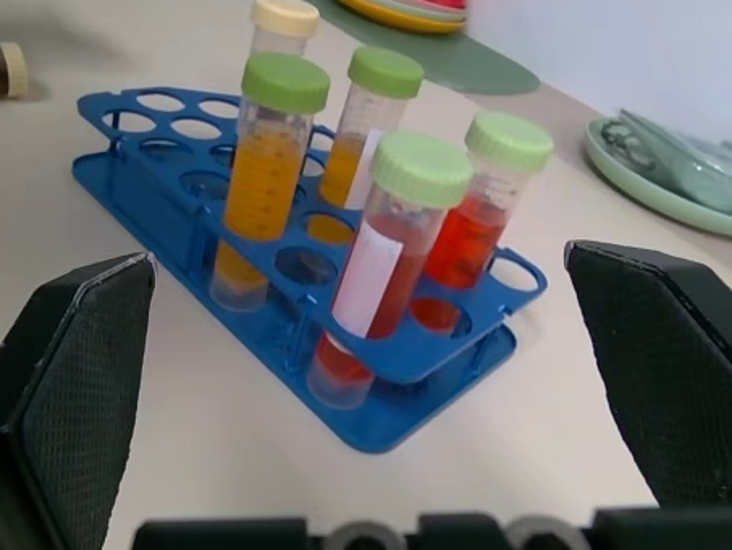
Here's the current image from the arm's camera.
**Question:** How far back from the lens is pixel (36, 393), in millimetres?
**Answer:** Approximately 61 mm.

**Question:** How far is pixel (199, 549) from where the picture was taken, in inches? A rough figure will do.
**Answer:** Somewhere near 2 in.

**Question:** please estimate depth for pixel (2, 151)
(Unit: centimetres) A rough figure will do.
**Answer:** The camera is 35 cm from pixel (2, 151).

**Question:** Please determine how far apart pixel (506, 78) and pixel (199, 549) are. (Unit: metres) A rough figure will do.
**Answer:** Around 0.77 m.

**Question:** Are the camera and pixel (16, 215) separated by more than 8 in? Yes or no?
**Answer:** yes

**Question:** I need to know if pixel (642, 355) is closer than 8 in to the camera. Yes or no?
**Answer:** yes

